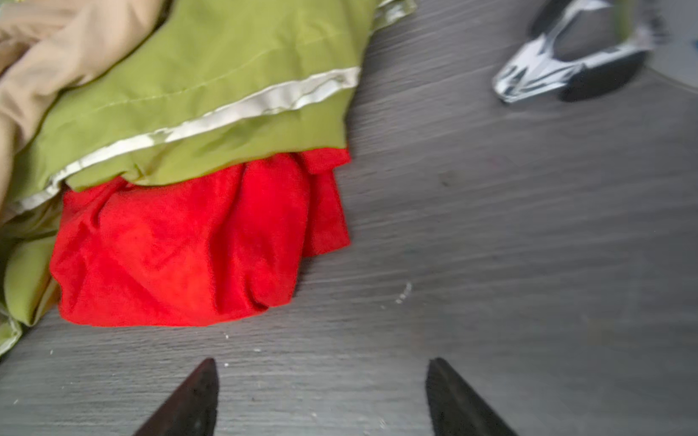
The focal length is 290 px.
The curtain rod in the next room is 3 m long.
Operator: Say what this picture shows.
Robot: Red, green and beige fabrics lie bunched on a dark grey wood-grain surface, with a blurry black and white object at the top right and two dark gripper tips at the bottom edge.
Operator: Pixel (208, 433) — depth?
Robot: Approx. 0.087 m
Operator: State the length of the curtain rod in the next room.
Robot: 3 m long
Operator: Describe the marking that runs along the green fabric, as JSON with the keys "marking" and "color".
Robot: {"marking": "stripe", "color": "white"}
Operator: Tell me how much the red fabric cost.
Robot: I can't tell its price from a photo.
